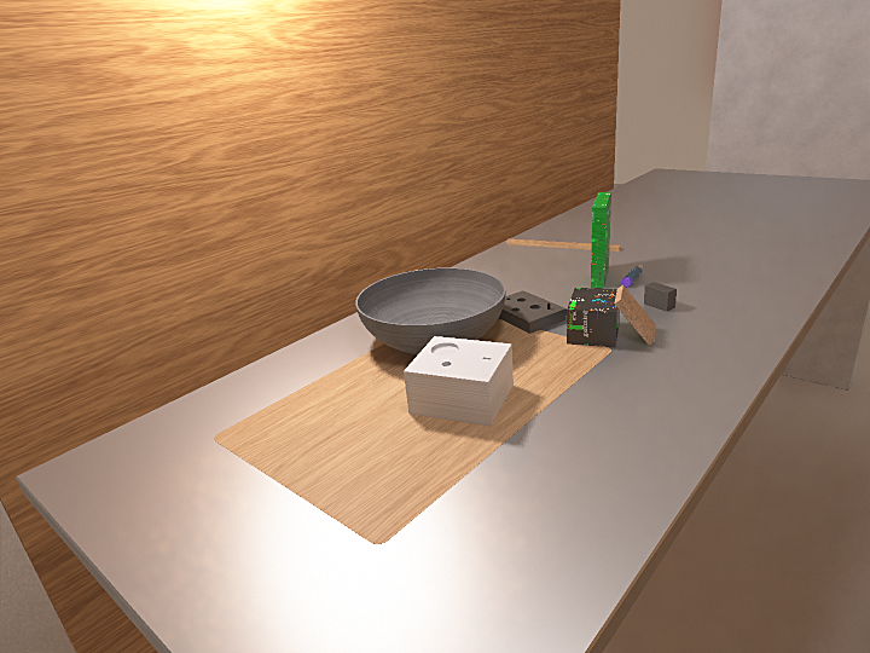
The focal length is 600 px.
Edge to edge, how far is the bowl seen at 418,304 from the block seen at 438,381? 8 mm
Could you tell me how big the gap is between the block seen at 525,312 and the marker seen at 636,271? 174 mm
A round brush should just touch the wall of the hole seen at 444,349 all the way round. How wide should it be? 38 mm
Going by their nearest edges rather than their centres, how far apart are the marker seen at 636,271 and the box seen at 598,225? 30 mm
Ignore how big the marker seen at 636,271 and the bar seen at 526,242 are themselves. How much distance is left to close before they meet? 119 mm
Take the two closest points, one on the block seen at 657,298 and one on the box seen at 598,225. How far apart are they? 97 mm
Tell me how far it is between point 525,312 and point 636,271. 281 mm
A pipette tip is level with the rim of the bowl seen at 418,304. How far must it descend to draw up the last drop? 77 mm
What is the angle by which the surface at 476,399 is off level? 90 deg
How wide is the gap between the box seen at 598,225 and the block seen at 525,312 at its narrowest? 131 mm
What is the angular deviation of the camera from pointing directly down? 65 deg
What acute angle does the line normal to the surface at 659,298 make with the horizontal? 0 deg
